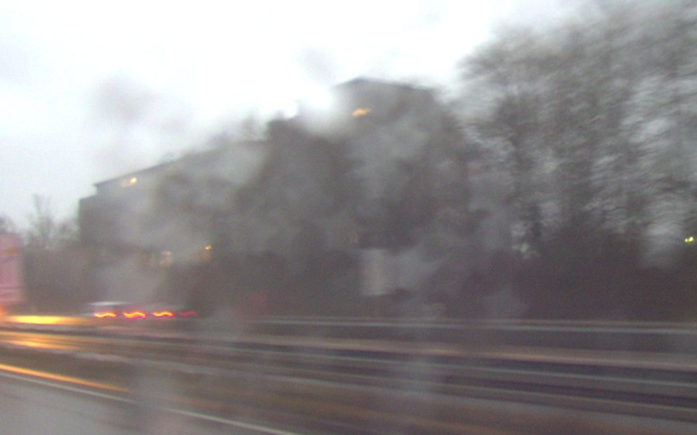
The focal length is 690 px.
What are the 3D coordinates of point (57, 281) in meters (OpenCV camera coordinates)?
(-8.59, 1.96, 22.21)

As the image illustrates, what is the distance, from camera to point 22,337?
860 inches

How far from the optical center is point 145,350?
13.0m

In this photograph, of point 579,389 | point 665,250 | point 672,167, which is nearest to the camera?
point 579,389

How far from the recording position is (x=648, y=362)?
5.94 m

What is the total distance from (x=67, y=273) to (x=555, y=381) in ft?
62.9

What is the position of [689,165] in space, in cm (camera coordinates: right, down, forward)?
(1298, -200, 2513)

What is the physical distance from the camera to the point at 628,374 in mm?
6478

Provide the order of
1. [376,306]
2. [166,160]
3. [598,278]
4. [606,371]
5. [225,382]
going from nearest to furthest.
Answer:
[606,371]
[225,382]
[598,278]
[376,306]
[166,160]

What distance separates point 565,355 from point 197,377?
29.2 feet

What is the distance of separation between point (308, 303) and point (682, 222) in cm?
2441

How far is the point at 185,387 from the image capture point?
1154 centimetres

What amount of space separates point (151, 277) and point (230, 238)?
20857mm

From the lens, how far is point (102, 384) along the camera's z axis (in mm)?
13085

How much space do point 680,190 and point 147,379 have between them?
20663mm

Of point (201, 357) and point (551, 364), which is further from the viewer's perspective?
point (201, 357)

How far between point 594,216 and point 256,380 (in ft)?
79.5

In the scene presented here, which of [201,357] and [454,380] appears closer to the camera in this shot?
[454,380]

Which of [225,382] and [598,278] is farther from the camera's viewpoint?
[598,278]

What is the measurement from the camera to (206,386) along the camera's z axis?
39.7 feet

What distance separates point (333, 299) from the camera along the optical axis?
121ft

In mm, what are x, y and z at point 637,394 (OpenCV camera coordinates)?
(2517, 1502, 5657)

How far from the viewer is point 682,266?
27.3 meters
